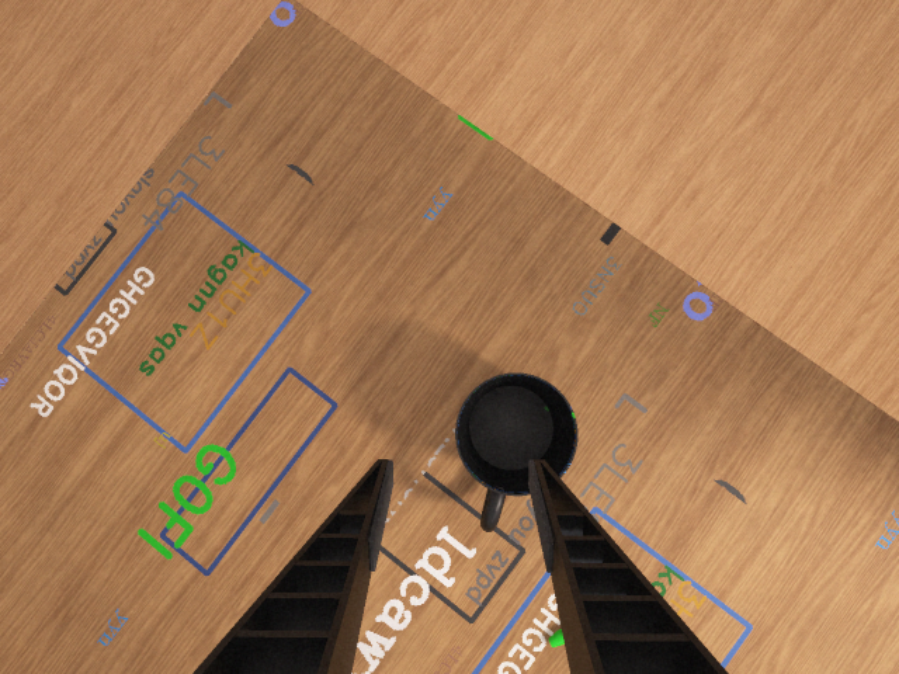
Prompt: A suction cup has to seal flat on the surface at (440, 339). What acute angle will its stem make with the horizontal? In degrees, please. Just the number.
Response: 90

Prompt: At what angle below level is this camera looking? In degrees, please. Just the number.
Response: 83

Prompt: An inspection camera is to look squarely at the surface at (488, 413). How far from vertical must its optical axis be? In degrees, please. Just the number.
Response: 0

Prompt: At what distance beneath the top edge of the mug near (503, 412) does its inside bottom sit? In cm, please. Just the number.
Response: 7.0

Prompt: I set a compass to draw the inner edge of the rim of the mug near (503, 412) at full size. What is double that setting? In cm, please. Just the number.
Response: 6.9

